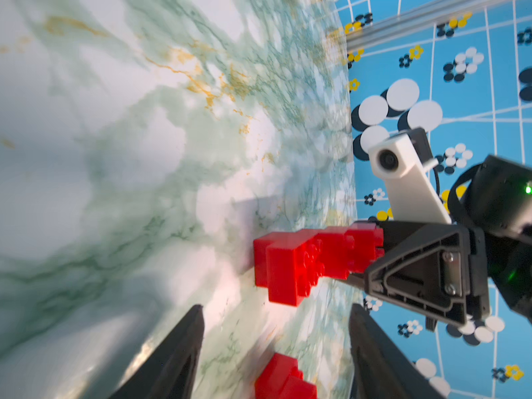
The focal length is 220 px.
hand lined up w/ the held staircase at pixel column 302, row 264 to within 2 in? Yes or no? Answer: Yes
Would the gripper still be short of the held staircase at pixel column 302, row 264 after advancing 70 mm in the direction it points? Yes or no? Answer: No
